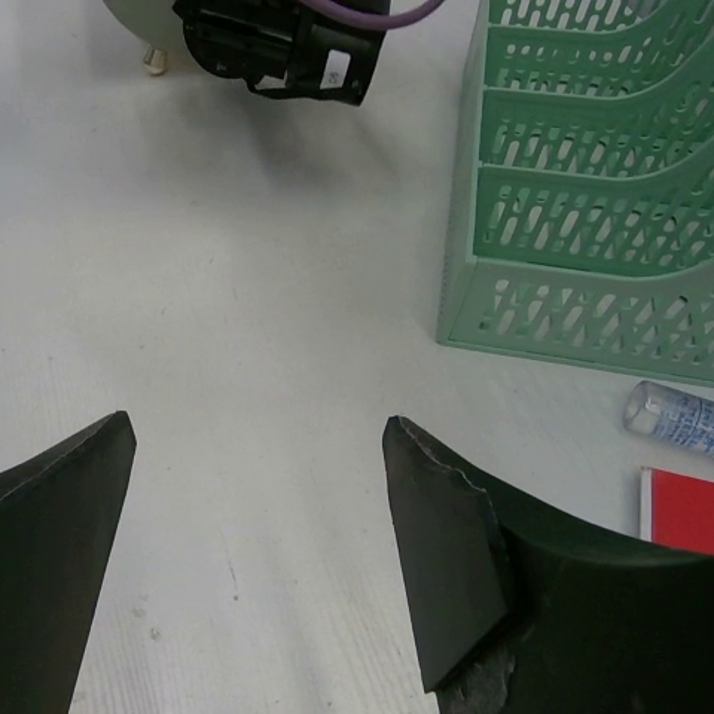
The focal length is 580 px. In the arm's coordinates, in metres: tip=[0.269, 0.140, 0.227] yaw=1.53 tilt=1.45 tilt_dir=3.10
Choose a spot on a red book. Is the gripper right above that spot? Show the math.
Red book: pixel (689, 513)
Where the gripper would land: (275, 595)
Gap right in the picture: about 0.232 m
Gap up in the picture: about 0.037 m
Picture right, in the arm's axes = (cos(yaw), sin(yaw)) = (cos(1.53), sin(1.53)) = (0.041, 0.999)
Picture up, in the arm's axes = (-sin(yaw), cos(yaw)) = (-0.999, 0.041)
Move = gap right * picture right + gap up * picture up = 0.232 * (0.041, 0.999) + 0.037 * (-0.999, 0.041) = (-0.027, 0.233) m
New position = tip + move = (0.269, 0.140) + (-0.027, 0.233) = (0.242, 0.373) m
Distance to move = sqrt((-0.027)^2 + 0.233^2) = 0.235 m
Lined up (within 0.02 m)? 0.235 >= 0.02, so no
